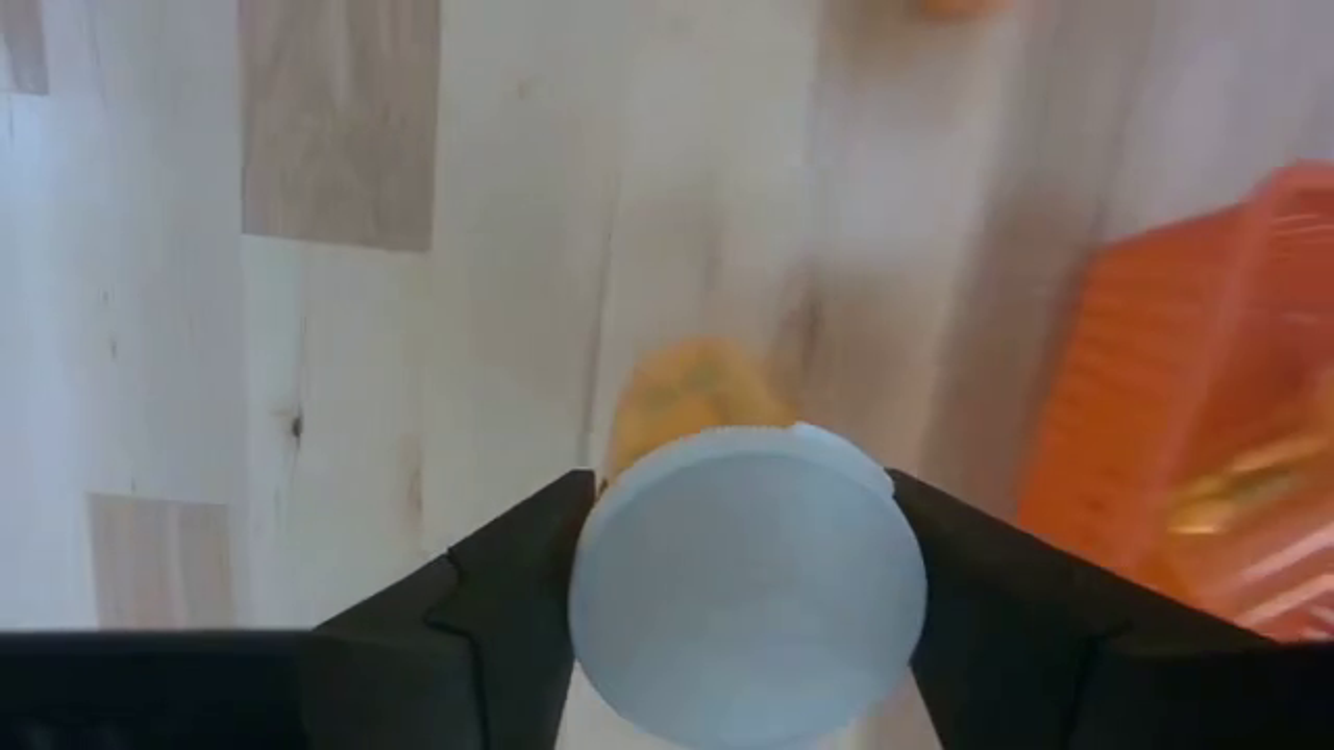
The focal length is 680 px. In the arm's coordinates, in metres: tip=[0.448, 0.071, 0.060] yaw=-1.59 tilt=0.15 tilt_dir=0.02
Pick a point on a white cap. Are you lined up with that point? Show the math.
White cap: at (747, 586)
Where the gripper would land: (731, 493)
Offset right in the picture ≈ 0.000 m
Offset up in the picture ≈ 0.000 m
Picture right, in the arm's axes = (cos(yaw), sin(yaw)) = (cos(-1.59), sin(-1.59)) = (-0.019, -1.000)
Picture up, in the arm's axes = (-sin(yaw), cos(yaw)) = (1.000, -0.019)
Move = offset right · picture right + offset up · picture up = 0.000 · (-0.019, -1.000) + 0.000 · (1.000, -0.019) = (0.000, 0.000) m
Goal = tip + move = (0.448, 0.071) + (0.000, 0.000) = (0.448, 0.071) m
Distance to move = √(0.000² + 0.000²) = 0.000 m
Lined up (within 0.02 m)? 0.000 < 0.02, so yes
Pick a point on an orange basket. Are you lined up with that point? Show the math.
Orange basket: at (1193, 386)
Where the gripper would land: (731, 493)
Offset right in the picture ≈ 0.082 m
Offset up in the picture ≈ 0.016 m
Picture right, in the arm's axes = (cos(yaw), sin(yaw)) = (cos(-1.59), sin(-1.59)) = (-0.019, -1.000)
Picture up, in the arm's axes = (-sin(yaw), cos(yaw)) = (1.000, -0.019)
Move = offset right · picture right + offset up · picture up = 0.082 · (-0.019, -1.000) + 0.016 · (1.000, -0.019) = (0.014, -0.082) m
Goal = tip + move = (0.448, 0.071) + (0.014, -0.082) = (0.462, -0.011) m
Distance to move = √(0.014² + (-0.082)²) = 0.083 m
Lined up (within 0.02 m)? 0.083 ≥ 0.02, so no
